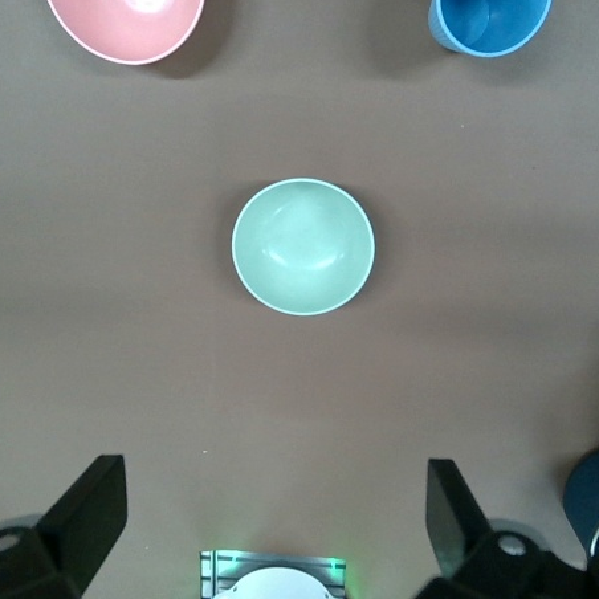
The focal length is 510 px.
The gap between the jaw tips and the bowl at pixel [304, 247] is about 15.0 inches.
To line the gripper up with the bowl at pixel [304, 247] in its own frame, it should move 0.1 inches to the right and 2.1 inches up.
